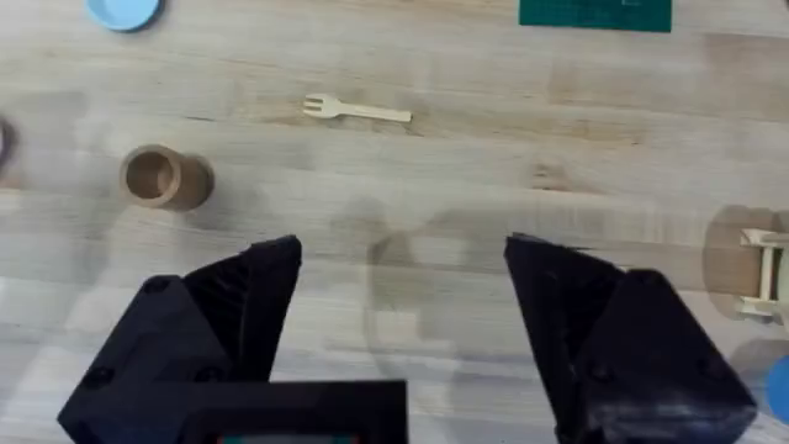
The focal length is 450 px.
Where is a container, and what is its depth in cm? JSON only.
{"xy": [164, 176], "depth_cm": 44.4}
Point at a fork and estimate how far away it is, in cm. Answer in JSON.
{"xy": [355, 111], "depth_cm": 47.1}
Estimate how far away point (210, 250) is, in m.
0.467
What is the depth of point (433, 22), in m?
0.484
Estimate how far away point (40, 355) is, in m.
0.458
